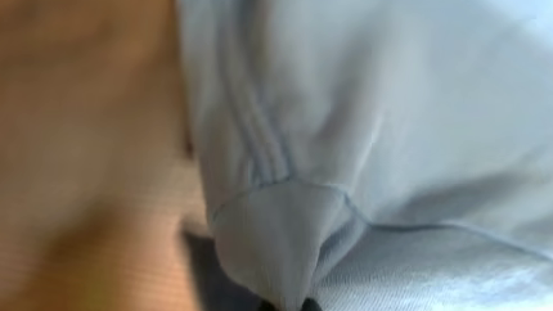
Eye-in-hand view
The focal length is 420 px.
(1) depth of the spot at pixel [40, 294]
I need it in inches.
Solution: 9.7 inches or so.
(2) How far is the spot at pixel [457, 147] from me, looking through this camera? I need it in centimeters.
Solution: Approximately 24.9 centimeters.
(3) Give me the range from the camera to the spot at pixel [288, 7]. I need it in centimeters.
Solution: It's about 19.4 centimeters away.
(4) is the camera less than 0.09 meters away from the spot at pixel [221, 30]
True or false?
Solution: false
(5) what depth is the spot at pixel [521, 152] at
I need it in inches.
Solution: Estimated at 10.1 inches.
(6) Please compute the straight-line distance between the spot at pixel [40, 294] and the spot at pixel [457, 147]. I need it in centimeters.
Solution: Around 26.4 centimeters.
